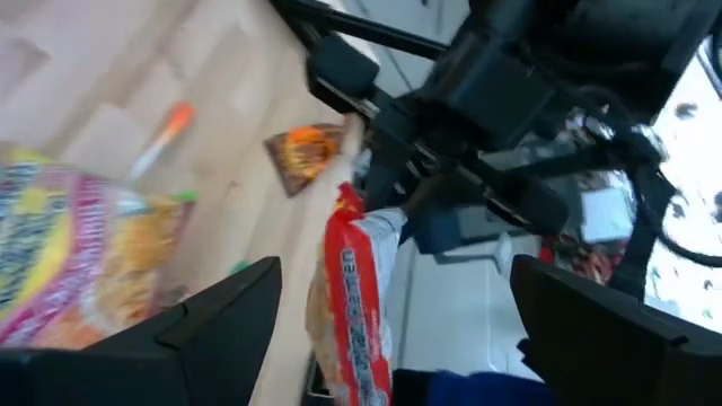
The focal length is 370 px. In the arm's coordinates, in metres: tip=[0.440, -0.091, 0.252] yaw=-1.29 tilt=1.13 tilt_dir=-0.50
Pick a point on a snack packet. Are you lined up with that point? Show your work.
Snack packet: at (88, 235)
Going straight down, the gripper lands at: (88, 304)
Error right in the picture ≈ -0.011 m
Error up in the picture ≈ 0.043 m
Picture right, in the arm's axes = (cos(yaw), sin(yaw)) = (cos(-1.29), sin(-1.29)) = (0.277, -0.961)
Picture up, in the arm's axes = (-sin(yaw), cos(yaw)) = (0.961, 0.277)
Move = error right * picture right + error up * picture up = -0.011 * (0.277, -0.961) + 0.043 * (0.961, 0.277) = (0.038, 0.022) m
Goal = tip + move = (0.440, -0.091) + (0.038, 0.022) = (0.478, -0.069) m
Length of the move = sqrt(0.038^2 + 0.022^2) = 0.044 m
Lined up (within 0.02 m)? 0.044 >= 0.02, so no
